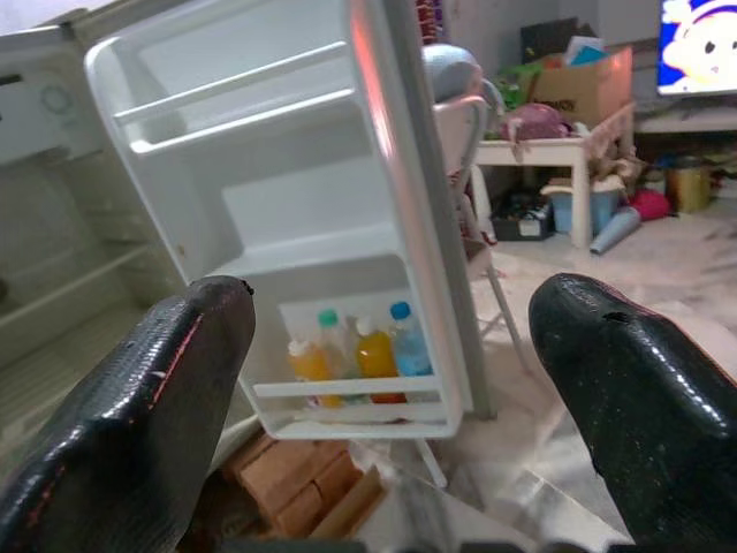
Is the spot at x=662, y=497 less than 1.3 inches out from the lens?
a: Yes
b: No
b: No
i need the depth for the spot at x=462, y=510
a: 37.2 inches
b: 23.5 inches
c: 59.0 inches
a: 37.2 inches
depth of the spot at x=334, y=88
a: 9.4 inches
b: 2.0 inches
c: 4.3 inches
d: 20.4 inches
d: 20.4 inches
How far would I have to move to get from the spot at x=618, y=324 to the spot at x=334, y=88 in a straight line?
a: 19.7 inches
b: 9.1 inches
a: 19.7 inches
